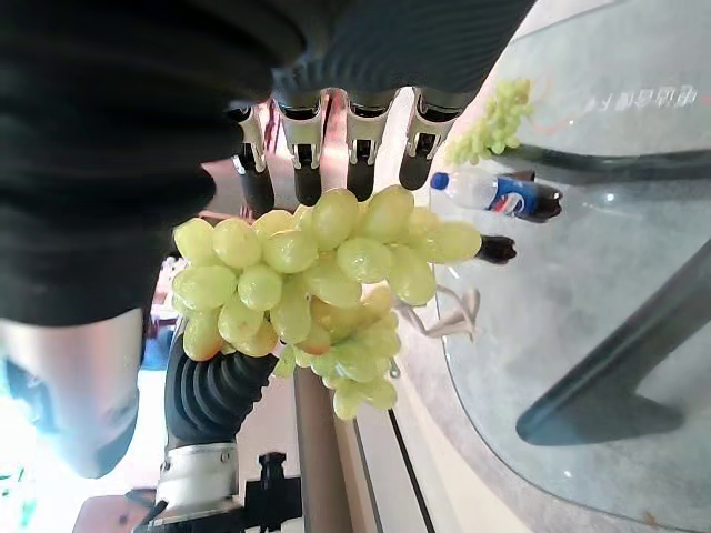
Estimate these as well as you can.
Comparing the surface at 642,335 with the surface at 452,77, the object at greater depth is the surface at 642,335.
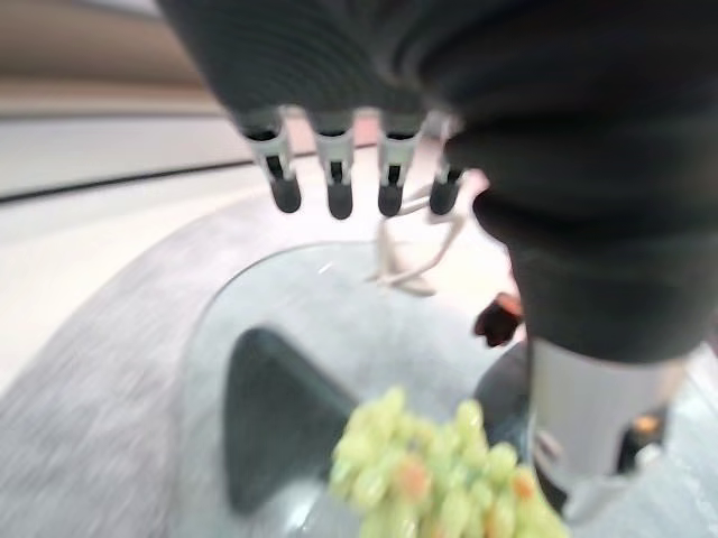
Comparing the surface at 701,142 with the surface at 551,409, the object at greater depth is the surface at 551,409.
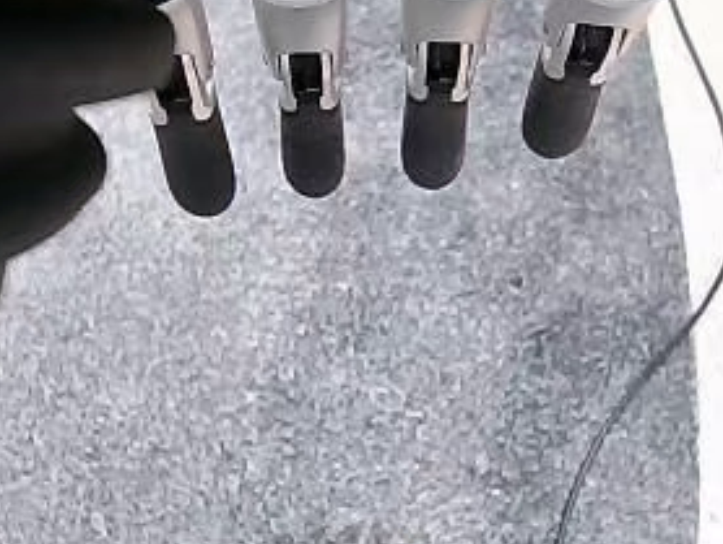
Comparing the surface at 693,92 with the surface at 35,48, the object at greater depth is the surface at 693,92.
